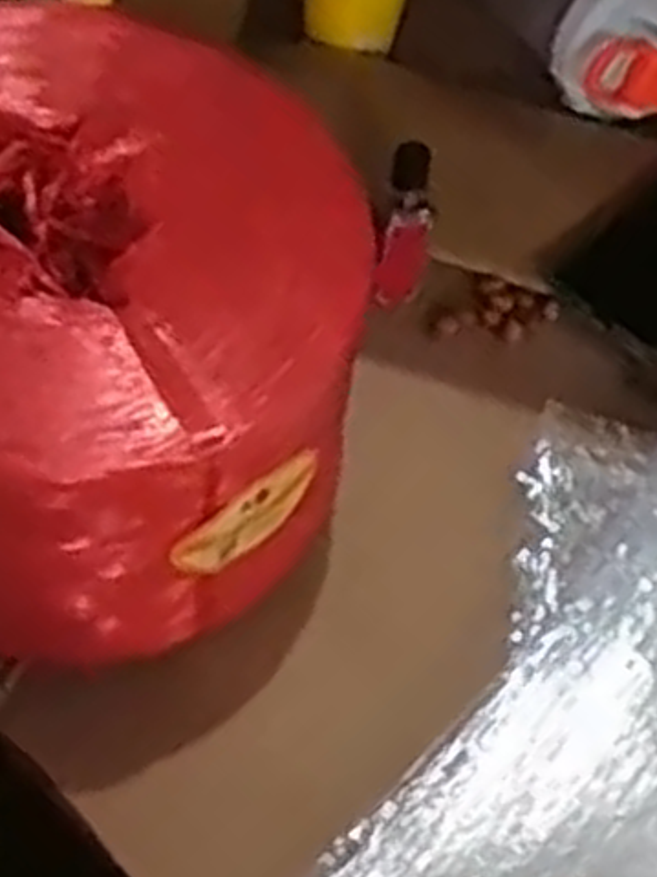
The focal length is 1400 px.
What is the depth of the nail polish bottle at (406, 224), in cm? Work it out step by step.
Endpoints: (419, 140), (393, 307)
Real span ≈ 8.1 cm
Span in pixels = √((419 − 393)² + (307 − 140)²) = 169 px
Distance = focal length × real span / span in pixels = 1400 × 8.1 / 169 = 67.1 cm
